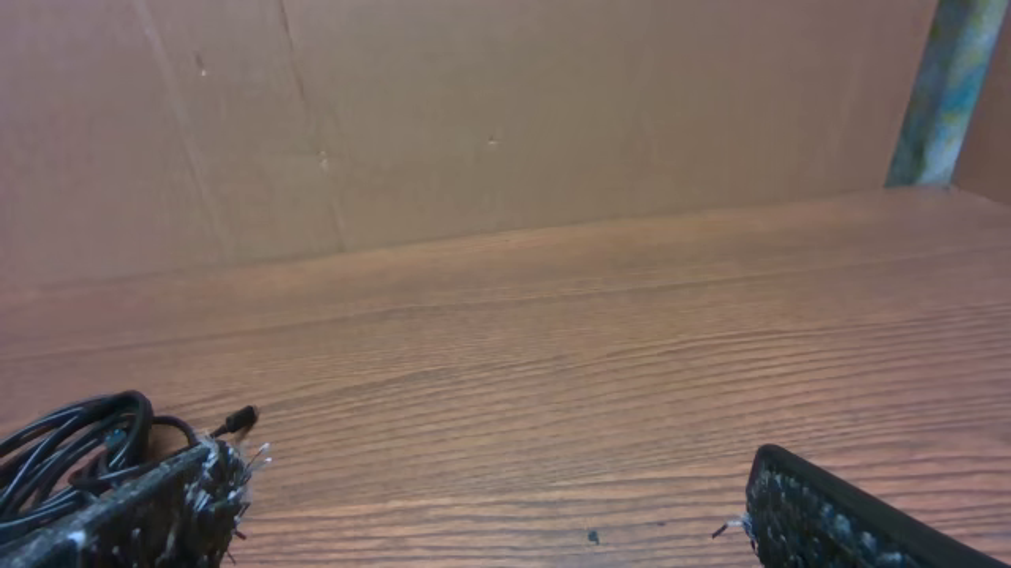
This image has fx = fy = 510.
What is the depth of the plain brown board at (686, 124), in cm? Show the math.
Real span: about 66.0 cm
Edge pixels: (321, 124), (899, 124)
Span in pixels = 899 - 321 = 578 px
Depth = focal length * real span / span in pixels = 510 * 66.0 / 578 = 58.2 cm
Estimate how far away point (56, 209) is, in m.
0.59
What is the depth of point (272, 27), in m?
0.51
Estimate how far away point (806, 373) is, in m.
0.35
